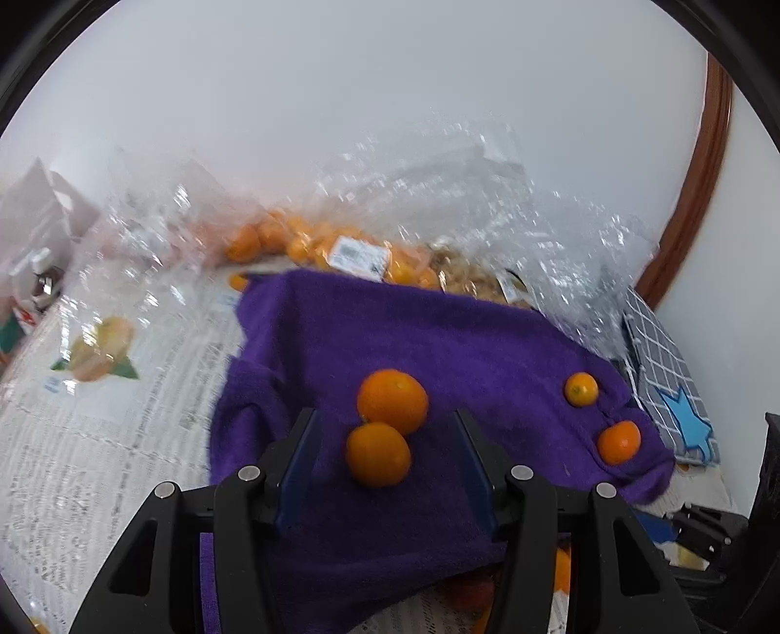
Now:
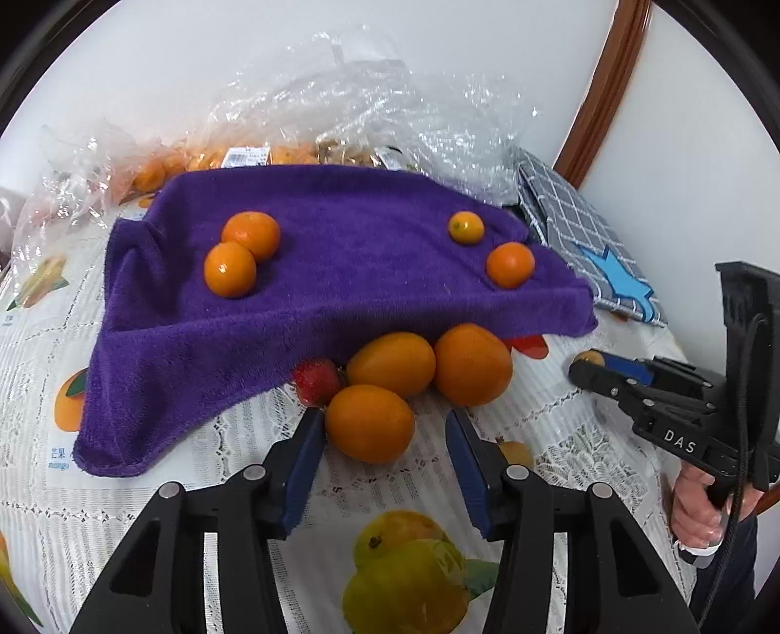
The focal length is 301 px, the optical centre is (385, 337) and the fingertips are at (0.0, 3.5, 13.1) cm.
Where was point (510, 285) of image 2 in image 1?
[616, 463]
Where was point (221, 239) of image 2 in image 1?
[361, 408]
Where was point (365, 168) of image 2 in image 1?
[493, 304]
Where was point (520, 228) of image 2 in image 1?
[625, 389]
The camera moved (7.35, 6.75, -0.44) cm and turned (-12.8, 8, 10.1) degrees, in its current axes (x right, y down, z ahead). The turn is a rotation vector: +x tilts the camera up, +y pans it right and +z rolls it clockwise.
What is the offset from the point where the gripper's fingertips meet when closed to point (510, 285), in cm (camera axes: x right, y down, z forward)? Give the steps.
Same point in image 1: (616, 463)
Lens distortion: too large to triangulate
Depth ≈ 21.8 cm
Right of the camera ≈ 9.8 cm
Down from the camera ≈ -4.1 cm
Offset = (right, down, depth) − fingertips = (9.8, -4.1, 21.8) − (0.0, 3.5, 13.1) = (9.8, -7.6, 8.7) cm
Between the fingers? no
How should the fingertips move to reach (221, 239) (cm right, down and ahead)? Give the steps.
Same point in image 1: (361, 408)
Lens distortion: too large to triangulate
Depth ≈ 16.6 cm
Right of the camera ≈ -10.6 cm
Down from the camera ≈ -6.3 cm
Offset = (right, down, depth) − fingertips = (-10.6, -6.3, 16.6) − (0.0, 3.5, 13.1) = (-10.6, -9.8, 3.5) cm
Between the fingers? no
